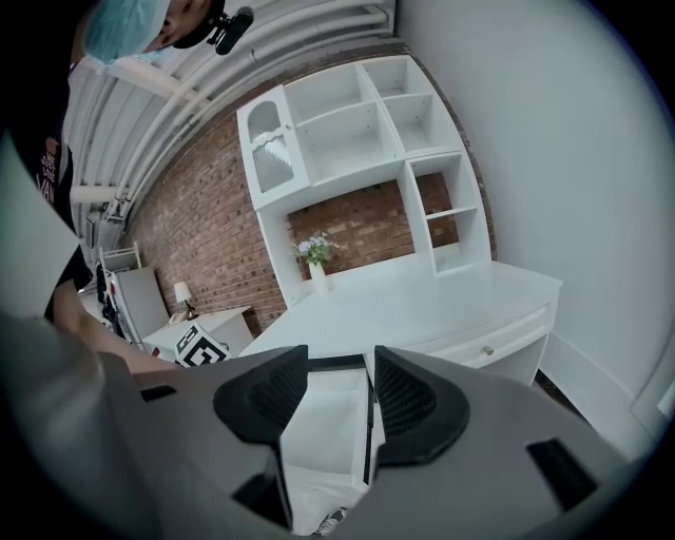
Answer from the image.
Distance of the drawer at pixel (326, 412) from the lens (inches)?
14.9
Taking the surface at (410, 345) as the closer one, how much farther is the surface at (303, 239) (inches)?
27.5
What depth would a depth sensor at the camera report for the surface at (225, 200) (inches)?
42.4
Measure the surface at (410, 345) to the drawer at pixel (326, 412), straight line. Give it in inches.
12.9
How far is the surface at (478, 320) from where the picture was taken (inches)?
11.6
